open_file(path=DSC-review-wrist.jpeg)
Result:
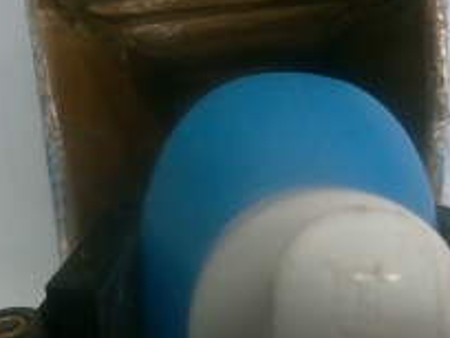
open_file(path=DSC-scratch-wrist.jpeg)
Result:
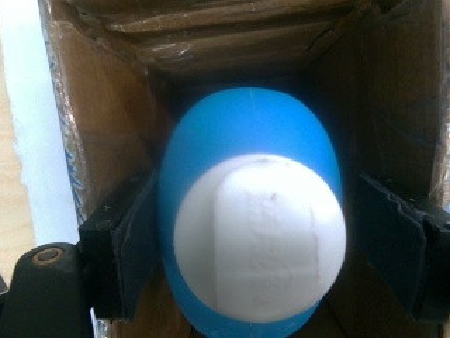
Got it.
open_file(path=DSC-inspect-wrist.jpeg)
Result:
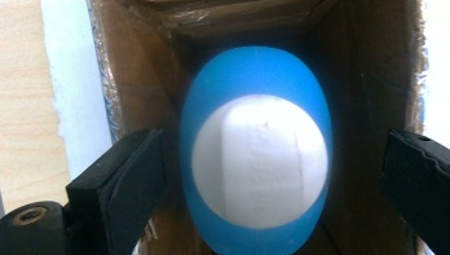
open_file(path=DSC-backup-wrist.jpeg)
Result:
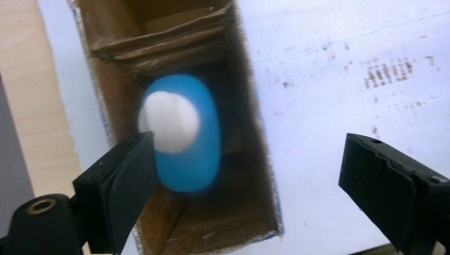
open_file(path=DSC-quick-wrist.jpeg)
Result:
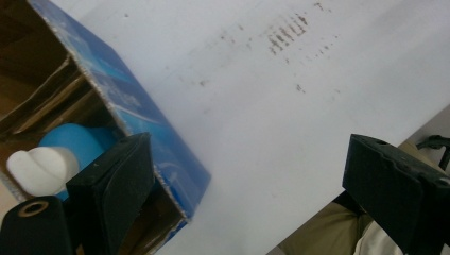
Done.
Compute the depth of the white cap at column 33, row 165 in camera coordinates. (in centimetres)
Estimated at 14.2 centimetres.

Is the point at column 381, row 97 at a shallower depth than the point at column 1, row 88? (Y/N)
N

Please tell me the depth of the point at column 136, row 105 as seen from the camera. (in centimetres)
The depth is 23.7 centimetres.

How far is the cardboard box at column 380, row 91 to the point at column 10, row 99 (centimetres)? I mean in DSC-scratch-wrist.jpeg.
I'd say 27.6 centimetres.

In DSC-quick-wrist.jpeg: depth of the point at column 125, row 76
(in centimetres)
The camera is 27.8 centimetres from the point at column 125, row 76.

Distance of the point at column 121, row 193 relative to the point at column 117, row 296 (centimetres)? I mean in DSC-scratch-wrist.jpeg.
2.5 centimetres

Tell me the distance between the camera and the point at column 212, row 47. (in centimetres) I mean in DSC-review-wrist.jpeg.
Roughly 21.5 centimetres from the viewpoint.

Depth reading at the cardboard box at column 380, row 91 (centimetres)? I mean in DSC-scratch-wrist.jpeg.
Maybe 10.7 centimetres.

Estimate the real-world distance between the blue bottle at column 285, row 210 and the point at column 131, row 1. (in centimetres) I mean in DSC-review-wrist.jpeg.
It comes to 11.6 centimetres.

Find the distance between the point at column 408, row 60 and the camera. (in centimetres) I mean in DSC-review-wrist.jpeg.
The depth is 13.4 centimetres.

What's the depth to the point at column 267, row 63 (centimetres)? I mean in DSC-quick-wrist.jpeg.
Roughly 34.6 centimetres.

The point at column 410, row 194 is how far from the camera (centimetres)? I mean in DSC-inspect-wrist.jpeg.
It's roughly 7.4 centimetres from the lens.

